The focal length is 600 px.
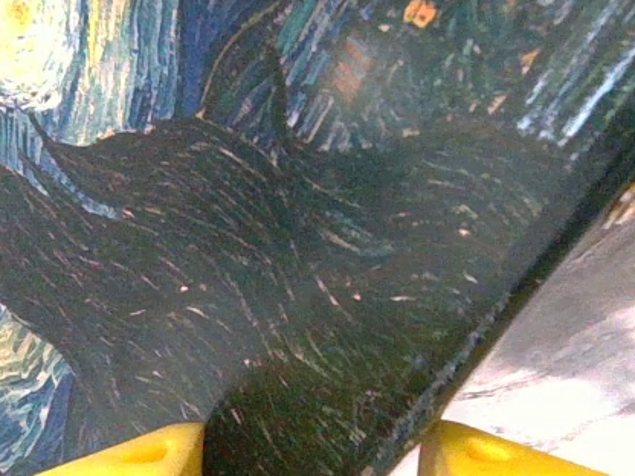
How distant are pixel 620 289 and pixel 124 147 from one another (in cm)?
11.4

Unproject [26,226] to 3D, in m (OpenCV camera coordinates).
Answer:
(-0.052, -0.002, 0.105)

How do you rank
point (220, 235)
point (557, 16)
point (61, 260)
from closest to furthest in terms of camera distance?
point (557, 16), point (220, 235), point (61, 260)

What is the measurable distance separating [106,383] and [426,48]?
7.5 cm

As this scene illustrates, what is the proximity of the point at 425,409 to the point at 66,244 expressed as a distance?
65 millimetres

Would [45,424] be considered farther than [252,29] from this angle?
Yes

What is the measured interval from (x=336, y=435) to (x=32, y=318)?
0.210ft

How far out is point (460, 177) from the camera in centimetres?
6.8

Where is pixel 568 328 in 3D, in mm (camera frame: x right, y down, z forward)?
(61, 22, 147)

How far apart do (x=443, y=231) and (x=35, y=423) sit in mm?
91

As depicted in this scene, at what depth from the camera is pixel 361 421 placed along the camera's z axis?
0.076 m

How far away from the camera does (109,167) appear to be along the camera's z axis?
0.298 feet

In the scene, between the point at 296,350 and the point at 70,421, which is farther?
the point at 70,421

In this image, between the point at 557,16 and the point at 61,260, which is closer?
the point at 557,16

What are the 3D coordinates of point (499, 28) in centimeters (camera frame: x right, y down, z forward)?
(1.9, -2.2, 6.2)

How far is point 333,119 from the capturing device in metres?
0.070

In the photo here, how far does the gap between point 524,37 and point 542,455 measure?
51 mm

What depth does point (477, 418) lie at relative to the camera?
0.160 metres

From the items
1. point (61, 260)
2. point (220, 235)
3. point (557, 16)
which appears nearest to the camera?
point (557, 16)

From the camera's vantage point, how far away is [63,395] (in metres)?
0.108

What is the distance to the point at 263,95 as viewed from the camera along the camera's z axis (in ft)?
0.241

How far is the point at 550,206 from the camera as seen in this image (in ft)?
0.209

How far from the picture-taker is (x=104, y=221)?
0.308ft
